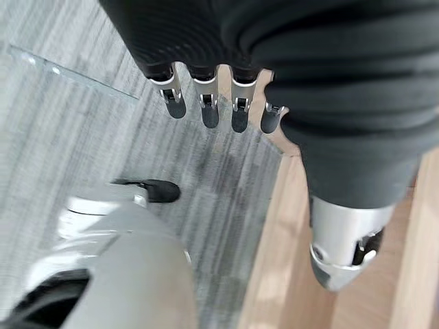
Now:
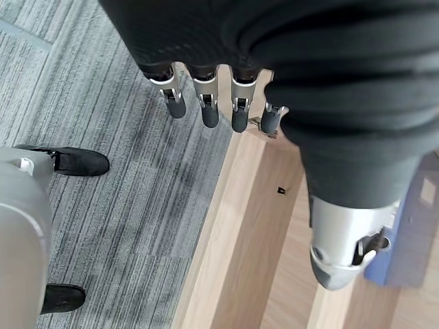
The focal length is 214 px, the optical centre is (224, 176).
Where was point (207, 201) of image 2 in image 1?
[261, 224]
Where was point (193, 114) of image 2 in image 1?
[246, 145]
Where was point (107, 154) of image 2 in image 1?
[178, 183]
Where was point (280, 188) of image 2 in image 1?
hidden
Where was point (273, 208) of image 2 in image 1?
hidden
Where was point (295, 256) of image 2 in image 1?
[355, 280]
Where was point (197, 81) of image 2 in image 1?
on the gripper
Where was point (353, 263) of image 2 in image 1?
on the gripper
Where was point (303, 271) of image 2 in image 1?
[366, 296]
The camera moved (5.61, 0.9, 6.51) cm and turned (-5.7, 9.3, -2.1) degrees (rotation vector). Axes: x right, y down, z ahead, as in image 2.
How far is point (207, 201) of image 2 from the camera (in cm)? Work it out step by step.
In image 1: (261, 224)
Lens distortion: small
Without the rotation = (261, 224) rotated by (5.7, -9.3, 2.1) degrees = (224, 202)
Disparity in x = 224 - 207 = 17 px
Pixels from centre = 224 - 224 = 0 px
Depth = (focal length · move right - pixels from centre · move ahead) / disparity = (214 · 5.61 - 0 · 6.51) / 17 = (1200.54 - 0) / 17 = 1200.54 / 17 = 70.6 cm
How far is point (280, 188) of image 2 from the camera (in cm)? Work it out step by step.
In image 1: hidden, so can't triangulate
Depth by eye ≈ 77.9 cm
